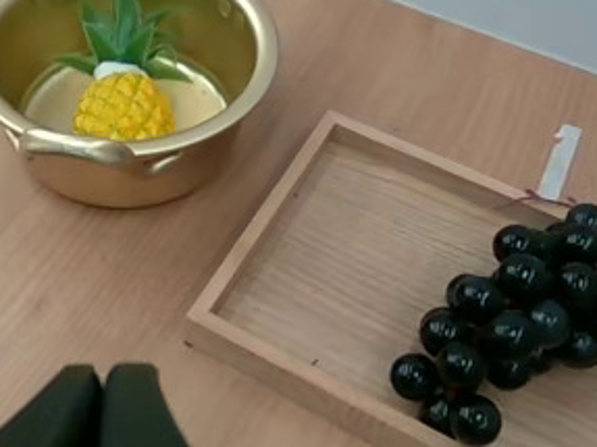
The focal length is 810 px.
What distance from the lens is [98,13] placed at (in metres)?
0.459

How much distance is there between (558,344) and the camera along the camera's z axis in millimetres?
357

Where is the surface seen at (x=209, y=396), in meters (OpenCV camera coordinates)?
(-0.042, 0.080, 0.376)

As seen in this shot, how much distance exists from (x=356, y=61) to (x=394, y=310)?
0.633ft

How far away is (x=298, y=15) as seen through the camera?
0.552 m

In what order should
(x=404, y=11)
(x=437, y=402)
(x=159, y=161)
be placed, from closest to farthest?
(x=437, y=402) → (x=159, y=161) → (x=404, y=11)

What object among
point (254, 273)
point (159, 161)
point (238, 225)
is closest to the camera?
point (159, 161)

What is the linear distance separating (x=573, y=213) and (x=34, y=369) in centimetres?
27.1

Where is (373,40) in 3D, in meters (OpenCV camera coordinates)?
(0.049, -0.123, 0.544)

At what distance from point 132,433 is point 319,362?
296 mm

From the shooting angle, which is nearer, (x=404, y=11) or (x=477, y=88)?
(x=477, y=88)

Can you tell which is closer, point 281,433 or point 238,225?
point 281,433

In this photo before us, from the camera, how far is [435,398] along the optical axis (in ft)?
1.177

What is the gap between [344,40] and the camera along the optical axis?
540mm

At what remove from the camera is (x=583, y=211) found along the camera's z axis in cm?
41.1

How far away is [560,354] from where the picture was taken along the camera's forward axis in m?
0.375

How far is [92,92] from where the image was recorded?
412 millimetres

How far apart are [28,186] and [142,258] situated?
81mm

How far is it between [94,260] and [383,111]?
20.4cm

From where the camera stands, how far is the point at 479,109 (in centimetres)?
51.6

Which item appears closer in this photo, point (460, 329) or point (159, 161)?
point (460, 329)

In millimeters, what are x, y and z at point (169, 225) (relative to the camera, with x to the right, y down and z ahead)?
(-70, 1, 432)

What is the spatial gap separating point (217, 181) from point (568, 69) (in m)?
0.254
